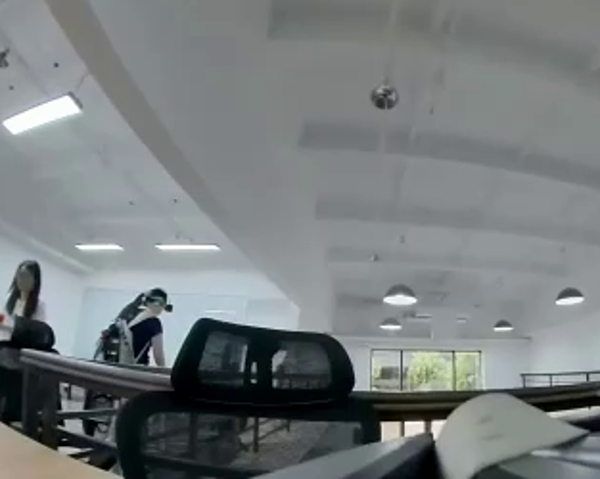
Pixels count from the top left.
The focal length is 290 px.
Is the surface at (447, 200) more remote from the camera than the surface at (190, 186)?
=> Yes
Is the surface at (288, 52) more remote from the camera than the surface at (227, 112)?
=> Yes
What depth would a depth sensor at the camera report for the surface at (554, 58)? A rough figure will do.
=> About 182 centimeters
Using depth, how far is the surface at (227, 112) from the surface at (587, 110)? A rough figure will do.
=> About 352 centimeters
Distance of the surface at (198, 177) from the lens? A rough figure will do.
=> About 212 centimeters
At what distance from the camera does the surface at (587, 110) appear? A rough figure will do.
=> About 203 centimeters
